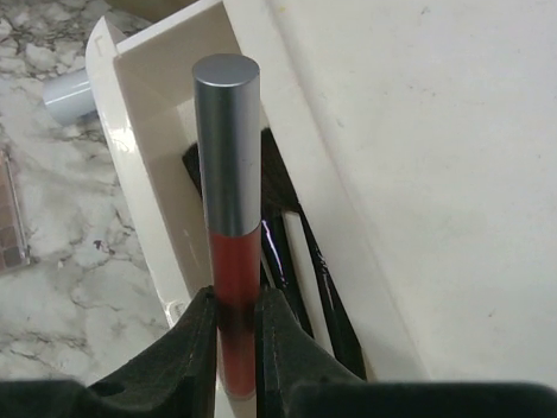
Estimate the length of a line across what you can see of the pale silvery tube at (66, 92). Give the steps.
Real span: about 4.1 cm
Edge pixels: (61, 76), (76, 121)
Span in pixels = sqrt((76 - 61)^2 + (121 - 76)^2) = 47 px
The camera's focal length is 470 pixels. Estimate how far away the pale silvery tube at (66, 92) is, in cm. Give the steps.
Depth = focal length * real span / span in pixels = 470 * 4.1 / 47 = 41.0 cm
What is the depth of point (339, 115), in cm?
16.8
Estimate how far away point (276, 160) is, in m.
0.238
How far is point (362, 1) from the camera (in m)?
0.167
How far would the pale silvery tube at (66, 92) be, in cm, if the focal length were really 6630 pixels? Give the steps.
Depth = focal length * real span / span in pixels = 6630 * 4.1 / 47 = 578.4 cm
